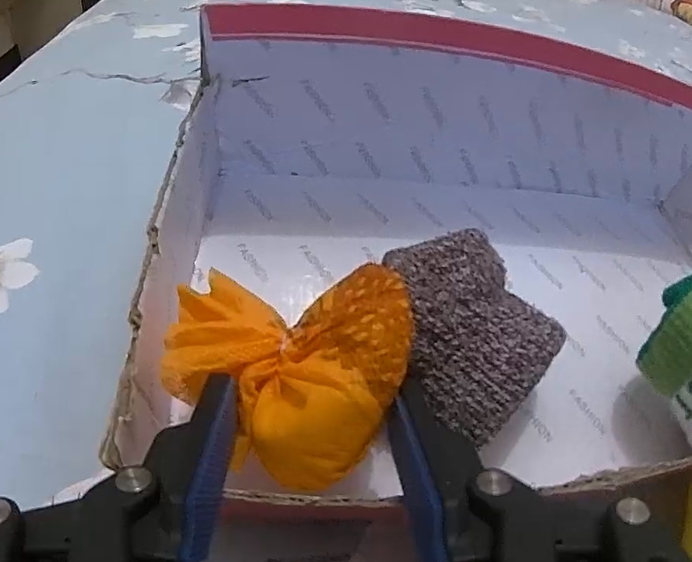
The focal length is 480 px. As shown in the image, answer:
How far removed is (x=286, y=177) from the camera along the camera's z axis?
0.764 ft

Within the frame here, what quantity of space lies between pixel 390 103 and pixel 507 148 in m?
0.068

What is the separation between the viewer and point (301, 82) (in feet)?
0.624

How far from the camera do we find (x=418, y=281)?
5.61 inches

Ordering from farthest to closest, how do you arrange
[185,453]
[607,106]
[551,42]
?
1. [607,106]
2. [551,42]
3. [185,453]

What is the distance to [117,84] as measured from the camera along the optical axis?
321 mm

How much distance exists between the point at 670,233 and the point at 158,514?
0.989 ft

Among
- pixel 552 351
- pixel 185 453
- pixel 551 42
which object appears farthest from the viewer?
pixel 551 42

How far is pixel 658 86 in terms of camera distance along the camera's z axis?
7.45 inches

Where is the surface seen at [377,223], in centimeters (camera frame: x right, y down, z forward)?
(1.4, -2.7, 21.9)

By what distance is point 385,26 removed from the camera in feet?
0.566

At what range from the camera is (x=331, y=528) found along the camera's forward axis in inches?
5.29

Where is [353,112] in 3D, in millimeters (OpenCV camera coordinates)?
(4, -76, 206)

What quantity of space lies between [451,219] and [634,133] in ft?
0.380

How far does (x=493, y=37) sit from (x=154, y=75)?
10.89 inches

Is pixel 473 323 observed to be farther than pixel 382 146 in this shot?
No

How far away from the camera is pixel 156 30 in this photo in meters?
0.424

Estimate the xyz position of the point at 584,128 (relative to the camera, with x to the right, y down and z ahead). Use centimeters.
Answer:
(12.4, -7.7, 21.4)

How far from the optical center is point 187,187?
0.559 ft

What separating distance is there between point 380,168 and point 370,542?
0.171 meters

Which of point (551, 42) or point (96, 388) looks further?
point (551, 42)

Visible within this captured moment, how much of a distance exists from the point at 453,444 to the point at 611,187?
0.732ft
